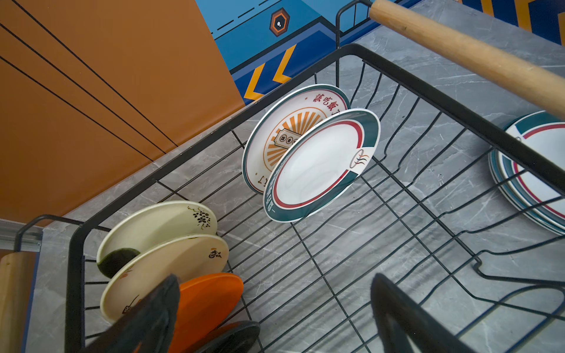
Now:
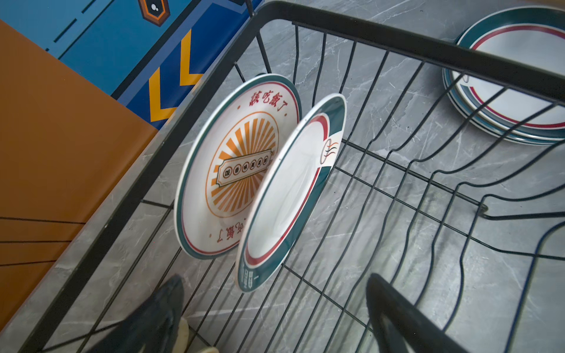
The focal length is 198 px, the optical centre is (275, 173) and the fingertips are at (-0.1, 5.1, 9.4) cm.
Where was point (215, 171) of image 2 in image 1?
[276, 132]
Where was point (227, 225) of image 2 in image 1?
[268, 175]
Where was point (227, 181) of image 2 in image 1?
[280, 144]
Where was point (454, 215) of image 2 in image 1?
[450, 259]
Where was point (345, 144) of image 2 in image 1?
[376, 163]
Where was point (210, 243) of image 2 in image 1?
[254, 179]
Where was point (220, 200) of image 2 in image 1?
[271, 155]
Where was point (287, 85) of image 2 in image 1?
[344, 99]
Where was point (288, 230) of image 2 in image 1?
[306, 203]
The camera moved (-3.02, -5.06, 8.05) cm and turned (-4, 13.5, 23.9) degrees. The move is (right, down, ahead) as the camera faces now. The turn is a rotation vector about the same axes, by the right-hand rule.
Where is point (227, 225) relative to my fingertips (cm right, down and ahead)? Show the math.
In image 1: (268, 175)
Lens distortion: small, but non-square pixels can throw off triangulation
Depth by eye ≈ 20.9 cm
Right of the camera ≈ -5.1 cm
Down from the camera ≈ 5.1 cm
From the fingertips = (right, down, depth) - fingertips = (-5.1, 5.1, 20.9) - (-0.1, 5.1, 9.4) = (-5.0, 0.0, 11.5) cm
If I closed now, would that point be between the fingertips? no
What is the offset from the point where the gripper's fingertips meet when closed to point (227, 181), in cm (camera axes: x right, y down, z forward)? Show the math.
In image 1: (280, 144)
Lens distortion: small, but non-square pixels can throw off triangulation
Depth by eye ≈ 18.5 cm
Right of the camera = (x - centre x) × depth / focal length = (227 - 275) × 18.5 / 198 = -4.5 cm
Down from the camera = (y - centre y) × depth / focal length = (181 - 173) × 18.5 / 198 = 0.7 cm
From the fingertips = (right, down, depth) - fingertips = (-4.5, 0.7, 18.5) - (-0.1, 5.1, 9.4) = (-4.4, -4.4, 9.1) cm
If I closed now, would that point be between the fingertips? no
